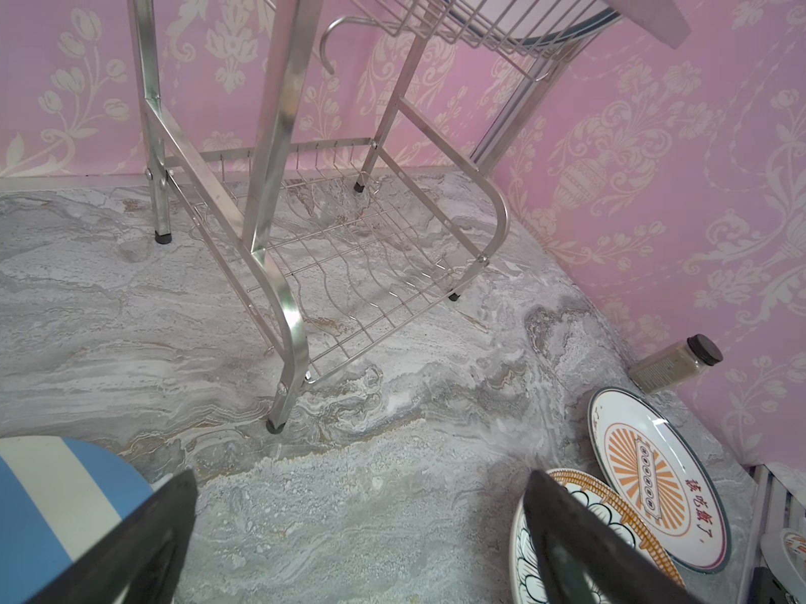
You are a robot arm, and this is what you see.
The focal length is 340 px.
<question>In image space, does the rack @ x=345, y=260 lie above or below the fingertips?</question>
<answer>The rack @ x=345, y=260 appears above the fingertips in the photo.</answer>
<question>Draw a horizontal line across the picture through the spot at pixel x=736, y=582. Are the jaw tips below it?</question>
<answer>No.</answer>
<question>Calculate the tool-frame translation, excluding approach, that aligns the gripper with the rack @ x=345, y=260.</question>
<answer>Move 0.6 in to the left and 3.1 in down.</answer>
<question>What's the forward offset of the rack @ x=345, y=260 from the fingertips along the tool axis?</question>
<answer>I'd say 14.6 in.</answer>
